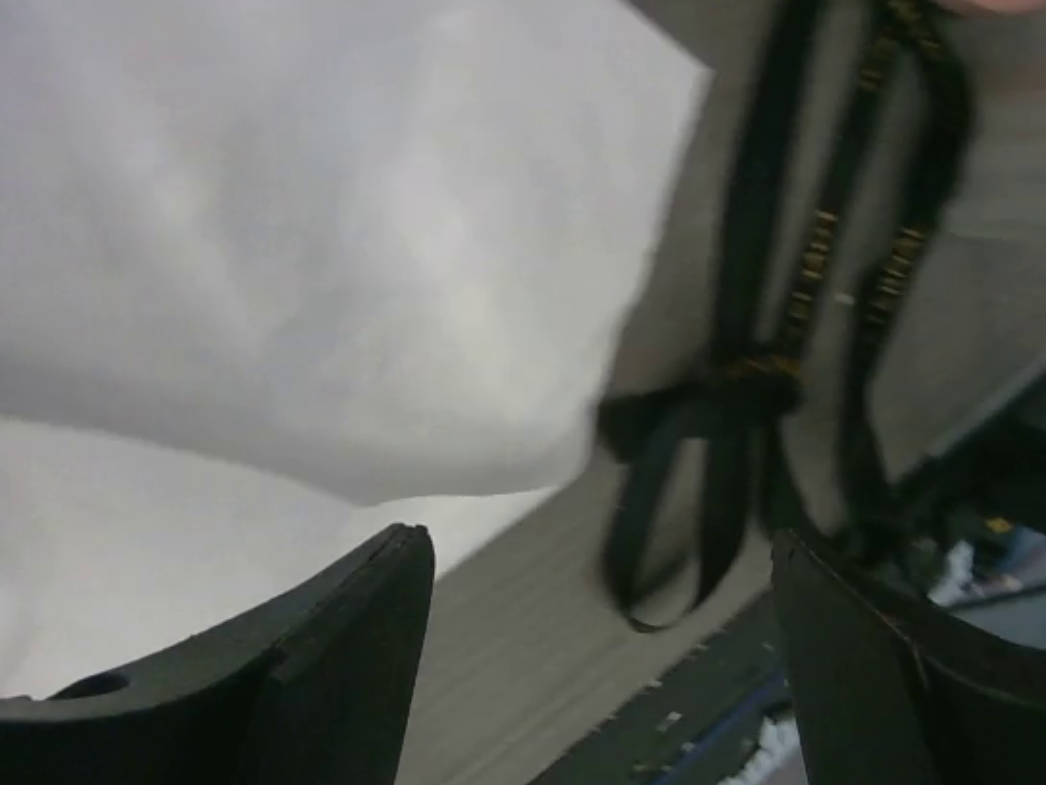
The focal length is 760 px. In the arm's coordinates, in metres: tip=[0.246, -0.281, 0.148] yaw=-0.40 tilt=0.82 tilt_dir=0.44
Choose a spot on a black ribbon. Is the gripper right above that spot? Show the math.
Black ribbon: at (733, 410)
Spot straight below the gripper: (374, 405)
Error right in the picture ≈ 0.161 m
Error up in the picture ≈ -0.025 m
Picture right, in the arm's axes = (cos(yaw), sin(yaw)) = (cos(-0.40), sin(-0.40)) = (0.921, -0.389)
Picture up, in the arm's axes = (-sin(yaw), cos(yaw)) = (0.389, 0.921)
Move = error right × picture right + error up × picture up = 0.161 × (0.921, -0.389) + (-0.025) × (0.389, 0.921) = (0.139, -0.086) m
Goal = tip + move = (0.246, -0.281) + (0.139, -0.086) = (0.385, -0.367) m
Length of the move = √(0.139² + (-0.086)²) = 0.163 m
Lined up (within 0.02 m)? 0.163 ≥ 0.02, so no
